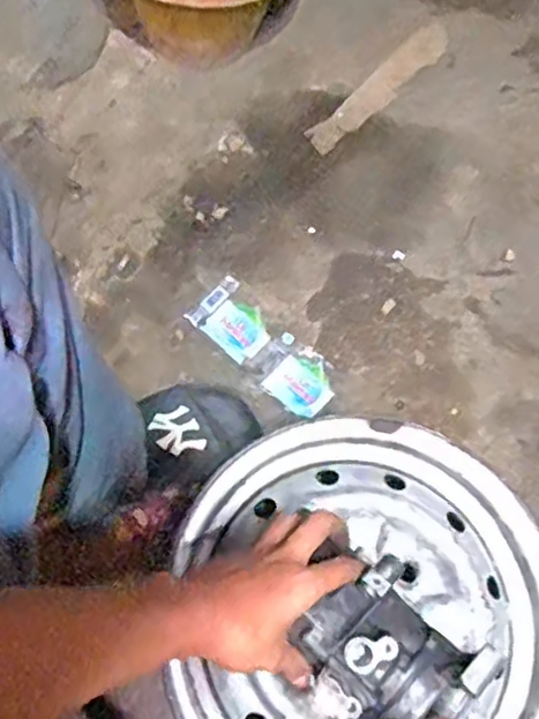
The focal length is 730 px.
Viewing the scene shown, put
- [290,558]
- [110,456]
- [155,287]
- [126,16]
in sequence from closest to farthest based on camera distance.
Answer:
[290,558]
[110,456]
[155,287]
[126,16]

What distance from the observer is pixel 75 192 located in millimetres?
884

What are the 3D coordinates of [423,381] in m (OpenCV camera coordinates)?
(0.178, 0.026, 0.858)

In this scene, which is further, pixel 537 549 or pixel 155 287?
pixel 155 287

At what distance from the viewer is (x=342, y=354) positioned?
85.8cm

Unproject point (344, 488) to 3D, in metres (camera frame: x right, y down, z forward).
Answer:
(0.069, 0.119, 0.678)

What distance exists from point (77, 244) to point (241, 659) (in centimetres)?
55.0

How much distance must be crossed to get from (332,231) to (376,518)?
15.17 inches

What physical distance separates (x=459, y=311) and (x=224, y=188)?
0.32m

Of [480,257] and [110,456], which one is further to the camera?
[480,257]

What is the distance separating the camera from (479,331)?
2.886 ft

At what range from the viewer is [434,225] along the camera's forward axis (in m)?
0.92

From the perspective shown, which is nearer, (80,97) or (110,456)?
(110,456)

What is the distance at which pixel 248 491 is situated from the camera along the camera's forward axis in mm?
677

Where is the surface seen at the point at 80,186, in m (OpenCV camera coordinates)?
(-0.233, -0.213, 0.887)

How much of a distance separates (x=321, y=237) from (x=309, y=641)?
51.4 centimetres

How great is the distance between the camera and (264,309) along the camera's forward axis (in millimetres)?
865

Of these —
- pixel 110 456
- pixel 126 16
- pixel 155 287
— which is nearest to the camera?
pixel 110 456

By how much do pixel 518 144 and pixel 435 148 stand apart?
111mm

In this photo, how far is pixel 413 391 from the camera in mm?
855

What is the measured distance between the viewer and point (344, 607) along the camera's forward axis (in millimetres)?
545

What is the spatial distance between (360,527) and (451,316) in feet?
1.08

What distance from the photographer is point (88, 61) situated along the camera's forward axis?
3.107ft
